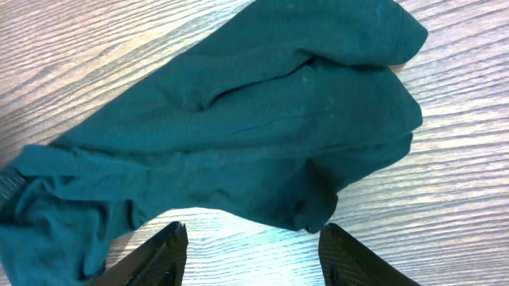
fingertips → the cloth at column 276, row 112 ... 119 mm
